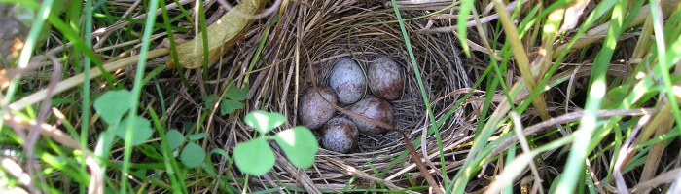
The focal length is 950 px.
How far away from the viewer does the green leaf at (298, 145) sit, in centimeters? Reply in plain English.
The green leaf at (298, 145) has a depth from the camera of 34.2 cm.
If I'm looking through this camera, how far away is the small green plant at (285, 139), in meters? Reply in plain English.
Relative to the camera, the small green plant at (285, 139) sits at a depth of 0.344 m.
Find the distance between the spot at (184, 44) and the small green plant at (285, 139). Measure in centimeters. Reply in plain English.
The distance separating the spot at (184, 44) and the small green plant at (285, 139) is roughly 14.5 cm.
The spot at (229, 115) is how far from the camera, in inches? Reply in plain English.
The spot at (229, 115) sits 20.1 in from the camera.
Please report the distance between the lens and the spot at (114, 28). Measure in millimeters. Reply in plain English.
In this image, the depth of the spot at (114, 28) is roughly 472 mm.
